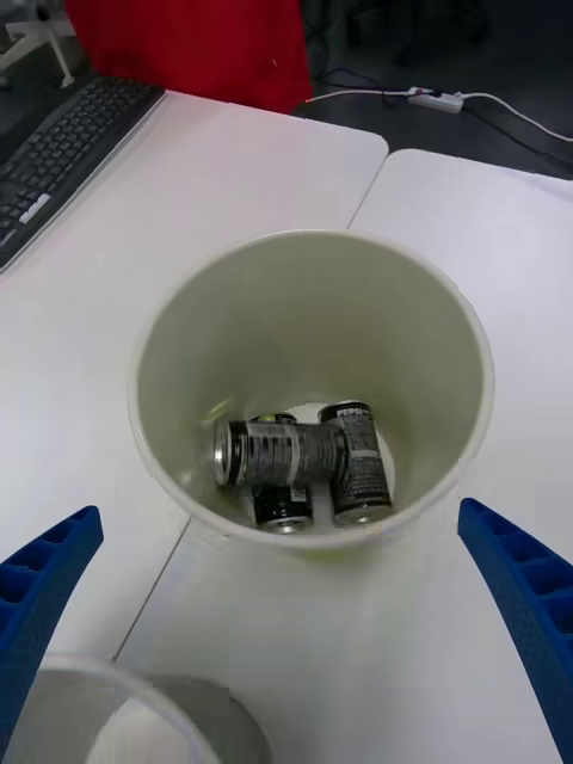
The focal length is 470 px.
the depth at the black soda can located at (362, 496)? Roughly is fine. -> ~15 in
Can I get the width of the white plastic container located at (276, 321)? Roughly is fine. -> ~8 in
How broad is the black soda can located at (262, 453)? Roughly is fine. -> ~2 in
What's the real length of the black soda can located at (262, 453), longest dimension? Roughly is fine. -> ~4 in
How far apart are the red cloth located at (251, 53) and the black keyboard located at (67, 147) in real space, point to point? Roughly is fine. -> ~13 in
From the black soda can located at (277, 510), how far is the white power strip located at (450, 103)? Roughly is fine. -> ~85 in
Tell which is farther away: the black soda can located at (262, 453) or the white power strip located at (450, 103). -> the white power strip
